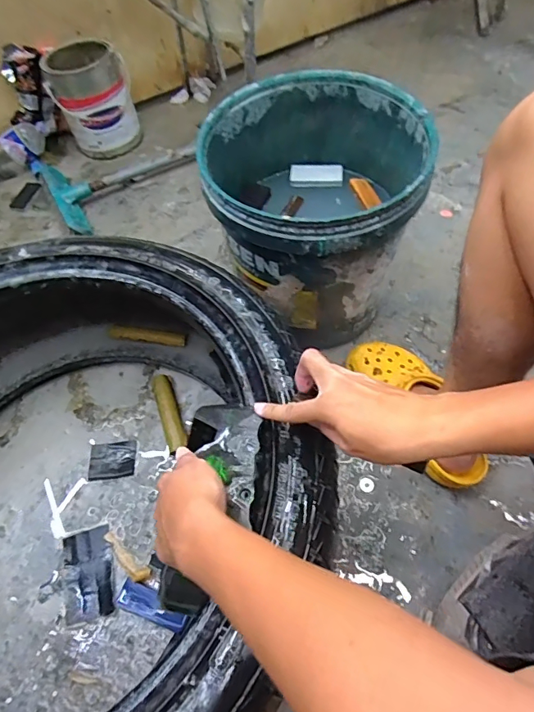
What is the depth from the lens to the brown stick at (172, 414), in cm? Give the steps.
Edges: (158, 374), (179, 448)
True size across the view ≈ 12.6 cm
Apparent size = sqrt((179 - 158)^2 + (448 - 374)^2) = 77 px
Focal length ≈ 460 px
Depth = focal length * true size / apparent size = 460 * 12.6 / 77 = 75.3 cm
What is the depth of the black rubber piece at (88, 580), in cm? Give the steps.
Edges: (86, 530), (90, 622)
True size across the view ≈ 12.9 cm
Apparent size = sqrt((90 - 86)^2 + (622 - 530)^2) = 92 px
Depth = focal length * true size / apparent size = 460 * 12.9 / 92 = 64.5 cm
